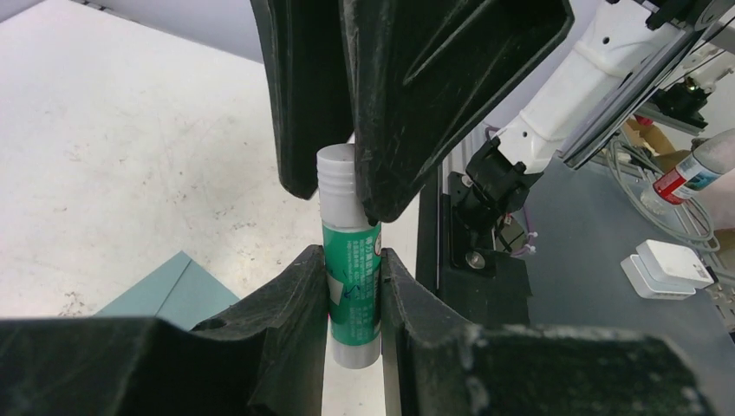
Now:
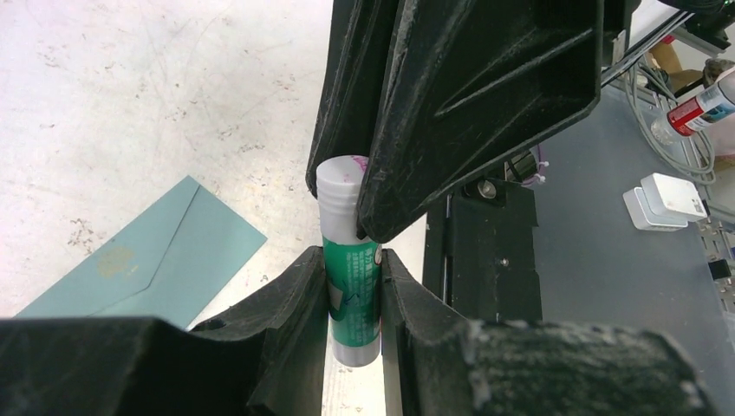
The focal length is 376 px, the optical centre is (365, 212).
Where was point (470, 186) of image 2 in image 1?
[457, 255]
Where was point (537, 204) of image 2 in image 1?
[530, 274]
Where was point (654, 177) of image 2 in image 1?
[648, 243]
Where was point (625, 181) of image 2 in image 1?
[621, 250]
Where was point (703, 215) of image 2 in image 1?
[709, 281]
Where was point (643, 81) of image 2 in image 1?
[626, 157]
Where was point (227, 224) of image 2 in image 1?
[214, 297]
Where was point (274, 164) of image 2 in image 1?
[264, 240]
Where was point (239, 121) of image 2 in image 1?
[234, 202]
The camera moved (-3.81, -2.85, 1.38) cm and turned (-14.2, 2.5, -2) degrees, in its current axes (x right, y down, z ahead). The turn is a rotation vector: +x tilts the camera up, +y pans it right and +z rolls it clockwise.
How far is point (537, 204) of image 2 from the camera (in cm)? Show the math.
Same point in image 1: (530, 274)
Lens distortion: small
Without the rotation = (530, 274) rotated by (14.2, -2.5, 2) degrees = (508, 185)
Shift in x = 508 - 537 = -29 px
Pixels from centre = 508 - 365 = 143 px
Depth = (focal length * move right - pixels from centre * move ahead) / shift = (376 * (-3.81) - 143 * 1.38) / (-29) = (-1432.56 - 197.34) / (-29) = -1629.9 / (-29) = 56.2 cm
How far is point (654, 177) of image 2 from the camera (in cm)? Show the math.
Same point in image 1: (648, 243)
Lens distortion: small
Without the rotation = (648, 243) rotated by (14.2, -2.5, 2) degrees = (625, 159)
Shift in x = 625 - 654 = -29 px
Pixels from centre = 625 - 365 = 260 px
Depth = (focal length * move right - pixels from centre * move ahead) / shift = (376 * (-3.81) - 260 * 1.38) / (-29) = (-1432.56 - 358.8) / (-29) = -1791.36 / (-29) = 61.8 cm
